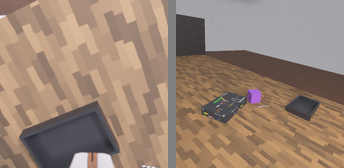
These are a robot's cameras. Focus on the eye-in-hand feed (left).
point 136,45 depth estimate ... 38.0 cm.
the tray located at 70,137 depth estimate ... 46.3 cm.
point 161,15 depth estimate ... 35.8 cm.
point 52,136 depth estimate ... 46.6 cm.
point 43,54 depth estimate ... 40.0 cm.
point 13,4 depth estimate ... 94.4 cm.
